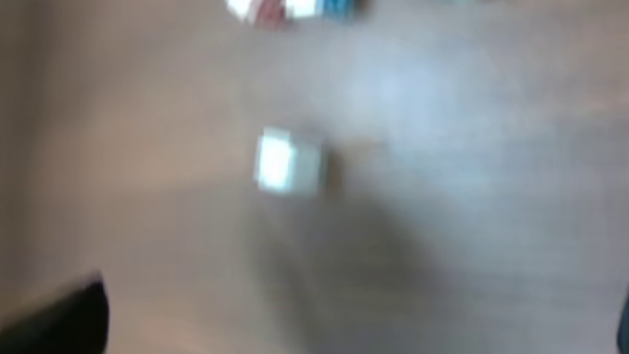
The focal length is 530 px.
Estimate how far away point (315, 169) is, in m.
0.356
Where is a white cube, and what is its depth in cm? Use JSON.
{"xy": [290, 158], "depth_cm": 33.8}
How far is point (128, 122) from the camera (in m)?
0.578
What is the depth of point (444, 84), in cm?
29.6
